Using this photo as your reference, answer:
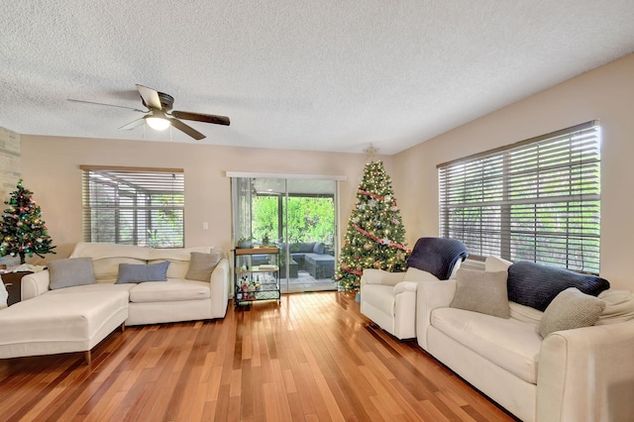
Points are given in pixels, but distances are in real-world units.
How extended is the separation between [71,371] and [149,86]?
102 inches

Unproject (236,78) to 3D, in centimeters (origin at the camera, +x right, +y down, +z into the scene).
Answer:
(-70, -115, 245)

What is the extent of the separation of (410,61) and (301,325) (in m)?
2.96

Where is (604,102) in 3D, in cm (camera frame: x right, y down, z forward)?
(233, -88, 228)

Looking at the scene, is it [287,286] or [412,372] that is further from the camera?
[287,286]

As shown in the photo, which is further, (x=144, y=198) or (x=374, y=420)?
(x=144, y=198)

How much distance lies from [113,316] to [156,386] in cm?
121

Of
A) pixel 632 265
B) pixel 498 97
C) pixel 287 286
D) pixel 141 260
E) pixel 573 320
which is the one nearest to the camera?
pixel 573 320

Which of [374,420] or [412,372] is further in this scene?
[412,372]

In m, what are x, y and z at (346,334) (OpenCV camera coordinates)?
(0.33, 1.38, 3.14)

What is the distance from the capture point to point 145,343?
2996 mm

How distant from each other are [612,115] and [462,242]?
5.99ft

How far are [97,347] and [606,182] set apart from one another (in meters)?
4.93

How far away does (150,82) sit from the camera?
2.48m

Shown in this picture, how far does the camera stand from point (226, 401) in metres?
2.01

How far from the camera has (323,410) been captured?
191 cm

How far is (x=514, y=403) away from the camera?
181 cm

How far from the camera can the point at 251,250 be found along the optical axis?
4270 mm

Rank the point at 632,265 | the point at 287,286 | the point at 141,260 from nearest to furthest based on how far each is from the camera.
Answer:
the point at 632,265, the point at 141,260, the point at 287,286

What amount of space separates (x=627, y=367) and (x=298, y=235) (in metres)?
4.03

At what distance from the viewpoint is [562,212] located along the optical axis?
2.61 m

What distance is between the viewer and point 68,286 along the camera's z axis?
347 cm

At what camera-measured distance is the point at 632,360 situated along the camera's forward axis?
1642mm
